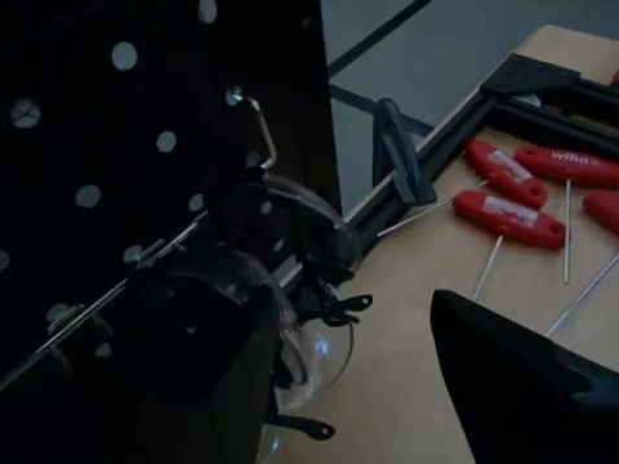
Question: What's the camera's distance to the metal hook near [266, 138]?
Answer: around 18.2 centimetres

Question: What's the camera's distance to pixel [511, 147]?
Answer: around 33.2 centimetres

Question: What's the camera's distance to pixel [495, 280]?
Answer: around 26.8 centimetres

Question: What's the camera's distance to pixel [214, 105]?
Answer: around 15.7 centimetres

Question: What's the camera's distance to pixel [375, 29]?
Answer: around 198.3 centimetres

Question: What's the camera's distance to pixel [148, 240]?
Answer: around 16.3 centimetres

